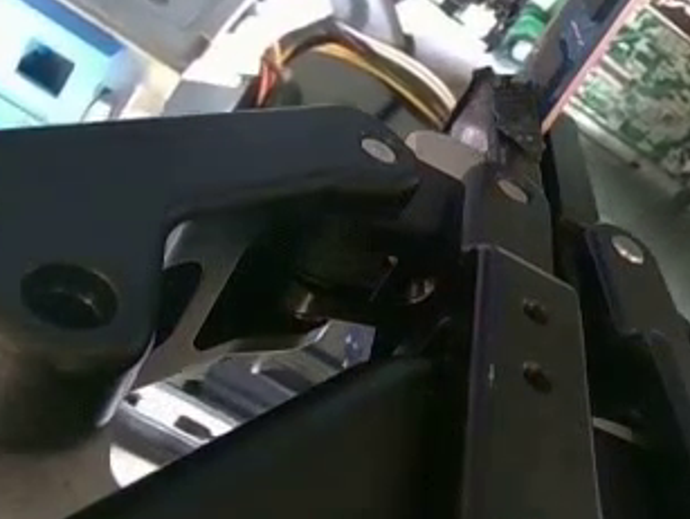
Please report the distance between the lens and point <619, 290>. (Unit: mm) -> 111 mm.
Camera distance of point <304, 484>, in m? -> 0.072 m.
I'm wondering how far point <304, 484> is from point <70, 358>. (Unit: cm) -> 2.0 cm.
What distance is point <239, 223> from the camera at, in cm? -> 9.5 cm.
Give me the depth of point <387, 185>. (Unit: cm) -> 10.7 cm.
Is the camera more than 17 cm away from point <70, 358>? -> Nope.
